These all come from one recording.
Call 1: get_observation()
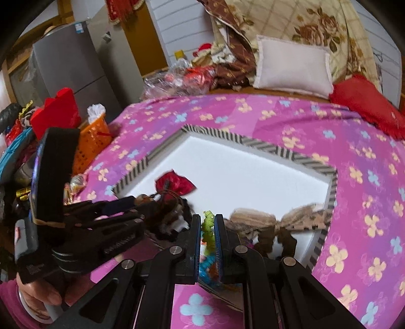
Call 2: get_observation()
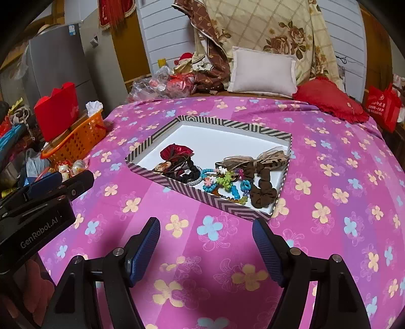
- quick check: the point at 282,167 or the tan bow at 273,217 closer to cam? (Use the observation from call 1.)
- the tan bow at 273,217
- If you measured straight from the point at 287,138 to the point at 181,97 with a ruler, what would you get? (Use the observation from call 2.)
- around 25.4 in
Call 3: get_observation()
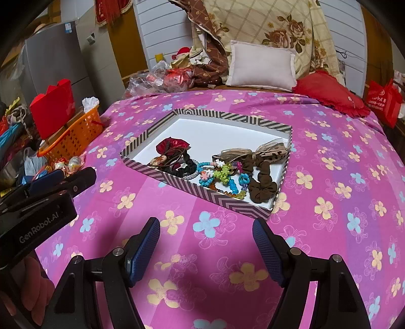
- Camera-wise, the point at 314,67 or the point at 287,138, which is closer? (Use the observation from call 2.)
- the point at 287,138
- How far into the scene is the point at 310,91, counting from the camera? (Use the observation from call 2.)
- around 21.6 in
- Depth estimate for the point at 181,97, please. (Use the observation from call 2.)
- around 29.8 in
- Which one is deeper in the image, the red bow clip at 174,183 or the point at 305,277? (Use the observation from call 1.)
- the red bow clip at 174,183
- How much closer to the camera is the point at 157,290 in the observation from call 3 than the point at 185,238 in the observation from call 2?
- 2.4 in
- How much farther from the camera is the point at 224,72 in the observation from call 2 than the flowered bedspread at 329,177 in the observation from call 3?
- 21.1 in
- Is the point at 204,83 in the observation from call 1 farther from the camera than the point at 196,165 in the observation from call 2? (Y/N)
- Y
